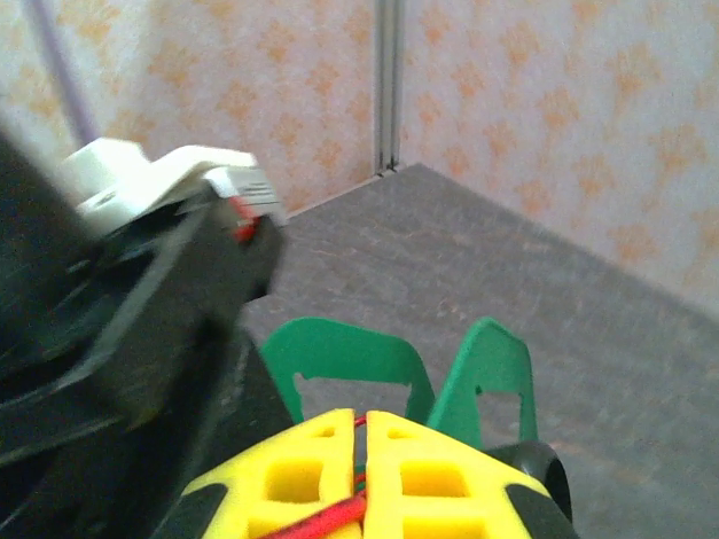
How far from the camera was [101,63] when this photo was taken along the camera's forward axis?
19.07 inches

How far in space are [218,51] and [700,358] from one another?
64.7 cm

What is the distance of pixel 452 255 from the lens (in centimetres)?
58.8

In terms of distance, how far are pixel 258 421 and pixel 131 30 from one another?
1.734 feet

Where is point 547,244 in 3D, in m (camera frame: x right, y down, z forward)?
(0.254, -0.033, 0.600)

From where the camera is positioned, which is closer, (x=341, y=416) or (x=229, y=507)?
(x=229, y=507)

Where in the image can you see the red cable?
(325, 521)

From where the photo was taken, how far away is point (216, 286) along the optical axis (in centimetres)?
7.6

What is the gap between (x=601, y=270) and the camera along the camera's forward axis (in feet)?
1.836

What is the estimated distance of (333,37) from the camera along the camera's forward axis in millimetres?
644

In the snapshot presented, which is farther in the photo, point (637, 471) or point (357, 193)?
point (357, 193)

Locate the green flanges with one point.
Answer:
[336, 345]

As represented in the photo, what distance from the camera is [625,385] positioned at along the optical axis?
432mm

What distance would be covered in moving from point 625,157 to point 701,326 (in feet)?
0.673

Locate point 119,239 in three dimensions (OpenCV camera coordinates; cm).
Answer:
(-5.0, -0.6, 9.3)

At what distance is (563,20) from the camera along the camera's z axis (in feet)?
1.626

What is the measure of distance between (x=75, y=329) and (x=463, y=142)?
2.231 ft

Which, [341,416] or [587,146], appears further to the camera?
[587,146]

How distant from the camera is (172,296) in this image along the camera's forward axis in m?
0.065
